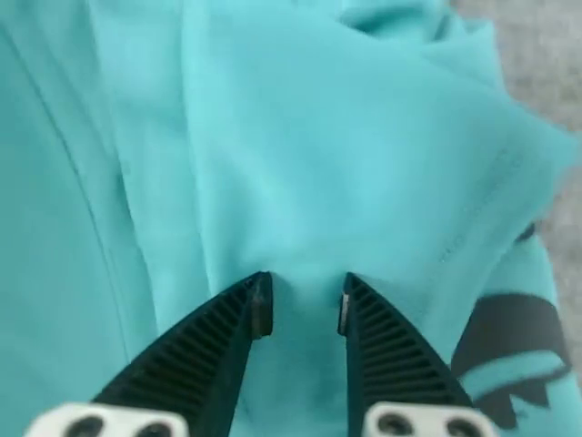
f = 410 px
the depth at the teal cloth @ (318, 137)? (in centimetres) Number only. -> 14
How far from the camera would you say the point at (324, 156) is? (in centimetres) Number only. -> 14
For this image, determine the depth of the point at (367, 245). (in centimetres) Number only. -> 14
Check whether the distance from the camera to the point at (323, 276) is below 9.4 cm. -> nope
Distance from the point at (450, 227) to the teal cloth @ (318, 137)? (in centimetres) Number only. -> 5
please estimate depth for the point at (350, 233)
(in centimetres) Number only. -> 14
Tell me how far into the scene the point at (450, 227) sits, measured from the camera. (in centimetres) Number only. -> 14
